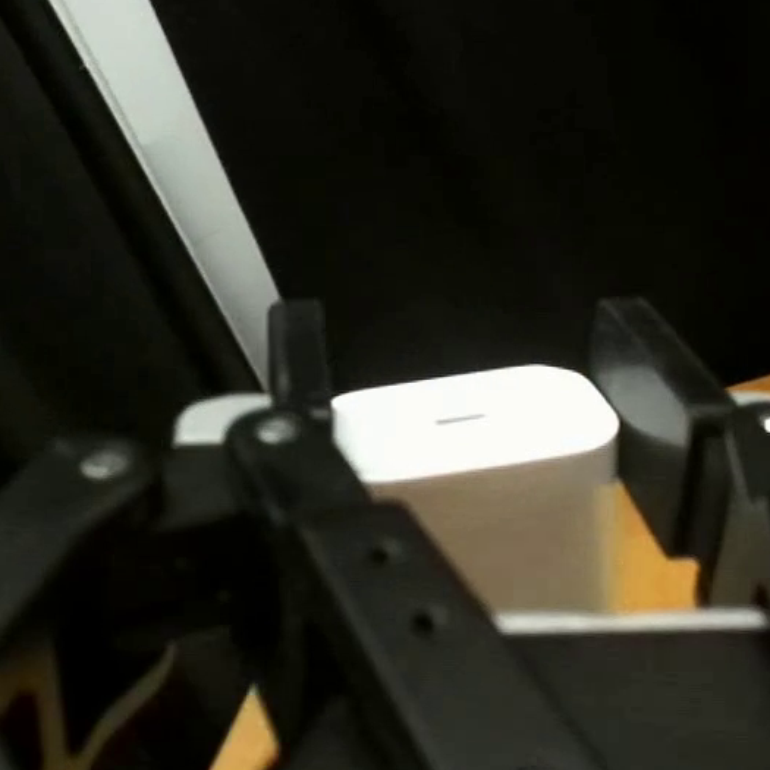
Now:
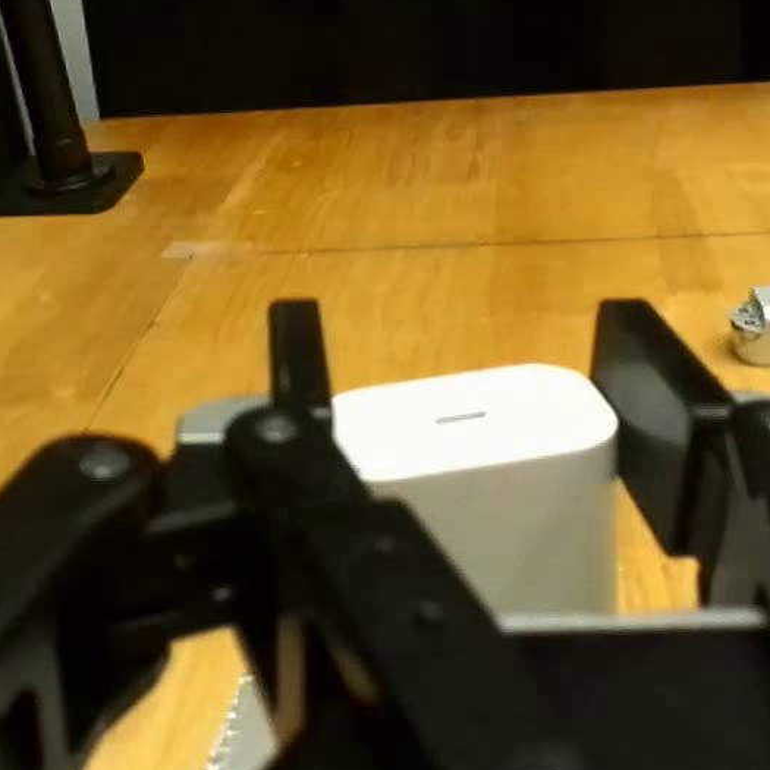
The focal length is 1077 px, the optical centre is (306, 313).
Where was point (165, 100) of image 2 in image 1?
hidden
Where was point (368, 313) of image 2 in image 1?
hidden
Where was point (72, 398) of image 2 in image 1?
out of view
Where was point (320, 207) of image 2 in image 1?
hidden
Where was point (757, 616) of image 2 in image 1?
on the gripper
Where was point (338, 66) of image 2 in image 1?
hidden
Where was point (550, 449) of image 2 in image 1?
moved
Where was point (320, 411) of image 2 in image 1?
on the gripper
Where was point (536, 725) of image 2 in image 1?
on the gripper
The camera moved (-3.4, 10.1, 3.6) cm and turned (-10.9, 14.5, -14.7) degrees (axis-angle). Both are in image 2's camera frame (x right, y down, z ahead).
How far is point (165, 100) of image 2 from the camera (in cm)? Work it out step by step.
Same point in image 1: hidden, so can't triangulate
Estimated depth ≈ 80.7 cm
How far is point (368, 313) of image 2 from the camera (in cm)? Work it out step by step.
Same point in image 1: hidden, so can't triangulate
Estimated depth ≈ 49.8 cm
